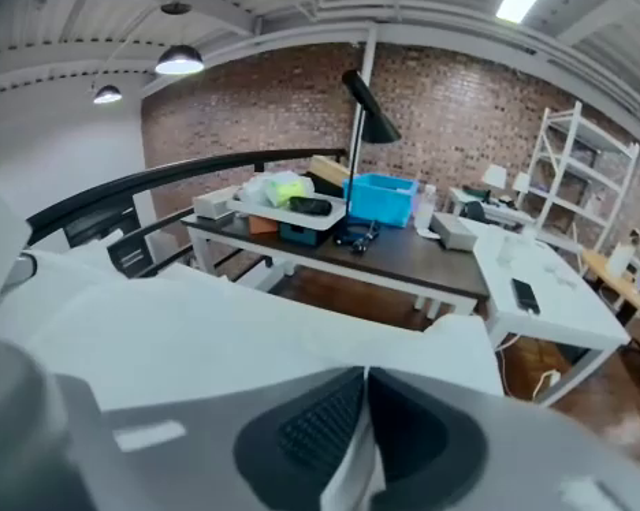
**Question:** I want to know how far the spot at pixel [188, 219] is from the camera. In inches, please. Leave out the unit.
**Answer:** 34.4

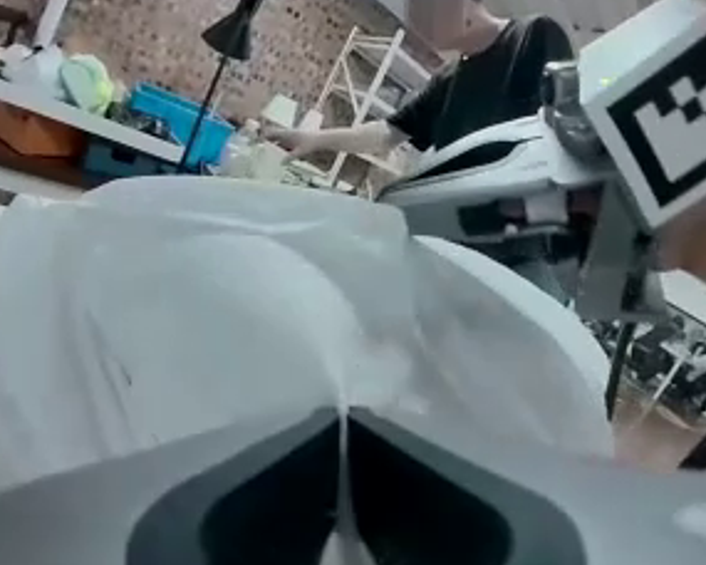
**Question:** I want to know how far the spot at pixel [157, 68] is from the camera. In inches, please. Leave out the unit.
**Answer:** 85.3

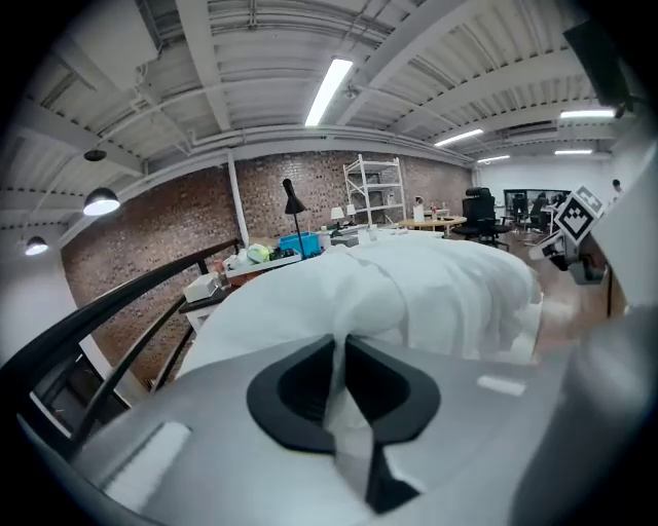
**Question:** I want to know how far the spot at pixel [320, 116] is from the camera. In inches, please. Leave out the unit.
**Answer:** 63.8

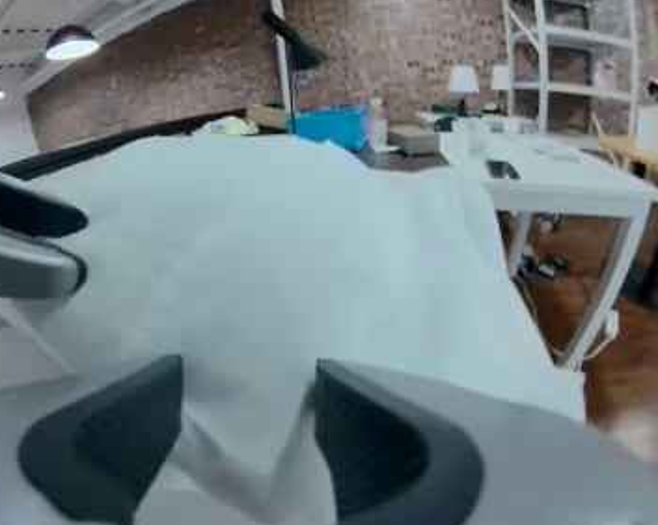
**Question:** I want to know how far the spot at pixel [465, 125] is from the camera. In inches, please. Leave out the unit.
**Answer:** 37.1

